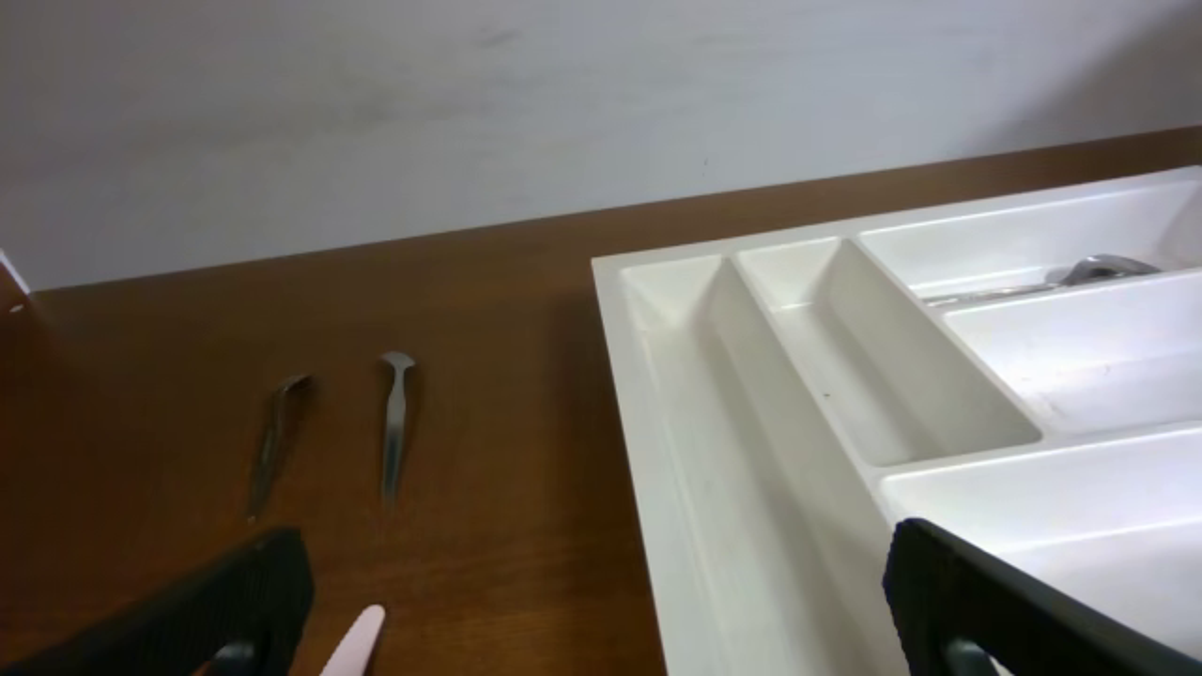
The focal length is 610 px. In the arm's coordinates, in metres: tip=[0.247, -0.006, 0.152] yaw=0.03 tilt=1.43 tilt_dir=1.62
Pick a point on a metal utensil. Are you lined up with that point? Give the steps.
Metal utensil: at (399, 359)
Where the gripper would land, going straight down: below the picture
Offset right in the picture ≈ -0.161 m
Offset up in the picture ≈ 0.286 m
Picture right, in the arm's axes = (cos(yaw), sin(yaw)) = (cos(0.03), sin(0.03)) = (1.000, 0.030)
Picture up, in the arm's axes = (-sin(yaw), cos(yaw)) = (-0.030, 1.000)
Move = offset right × picture right + offset up × picture up = -0.161 × (1.000, 0.030) + 0.286 × (-0.030, 1.000) = (-0.170, 0.281) m
New position = tip + move = (0.247, -0.006) + (-0.170, 0.281) = (0.077, 0.275) m
Length of the move = √((-0.170)² + 0.281²) = 0.328 m
Lined up (within 0.02 m)? 0.328 ≥ 0.02, so no
